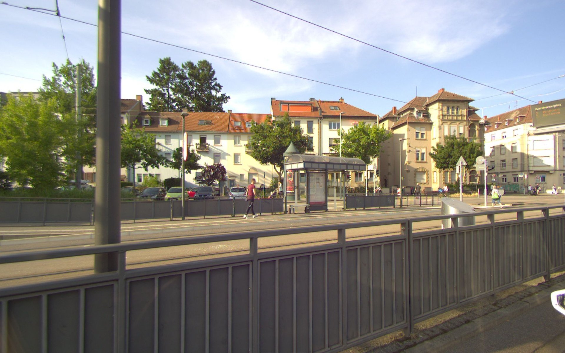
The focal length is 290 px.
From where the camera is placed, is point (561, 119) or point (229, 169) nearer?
point (561, 119)

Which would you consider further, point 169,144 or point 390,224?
point 169,144

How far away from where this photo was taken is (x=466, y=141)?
41856 mm

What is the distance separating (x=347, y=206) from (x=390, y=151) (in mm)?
42660

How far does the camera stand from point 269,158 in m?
39.1

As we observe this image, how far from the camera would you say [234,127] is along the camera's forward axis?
48221mm

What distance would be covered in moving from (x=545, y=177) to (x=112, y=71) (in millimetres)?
80401

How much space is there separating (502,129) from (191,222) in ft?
261

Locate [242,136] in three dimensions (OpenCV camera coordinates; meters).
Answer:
(-6.96, -6.86, 48.42)

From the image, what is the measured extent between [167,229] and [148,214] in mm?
2944

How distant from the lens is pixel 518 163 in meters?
62.8

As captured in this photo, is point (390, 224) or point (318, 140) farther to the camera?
point (318, 140)

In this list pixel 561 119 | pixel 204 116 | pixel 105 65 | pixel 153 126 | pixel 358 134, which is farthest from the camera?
pixel 204 116

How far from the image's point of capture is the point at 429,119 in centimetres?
5153

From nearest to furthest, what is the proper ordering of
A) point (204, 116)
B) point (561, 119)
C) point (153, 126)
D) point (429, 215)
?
point (429, 215), point (561, 119), point (153, 126), point (204, 116)

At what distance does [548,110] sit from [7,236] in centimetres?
1483

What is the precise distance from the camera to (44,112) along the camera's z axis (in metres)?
19.9

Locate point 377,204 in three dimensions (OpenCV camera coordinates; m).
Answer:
(6.12, 1.62, 19.15)

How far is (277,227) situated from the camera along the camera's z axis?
34.5 ft

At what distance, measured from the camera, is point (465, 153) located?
134 feet

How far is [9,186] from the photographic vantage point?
19.2 meters

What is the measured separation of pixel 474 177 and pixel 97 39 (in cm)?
6027

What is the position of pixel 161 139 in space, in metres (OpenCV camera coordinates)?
(-19.91, -6.03, 46.88)
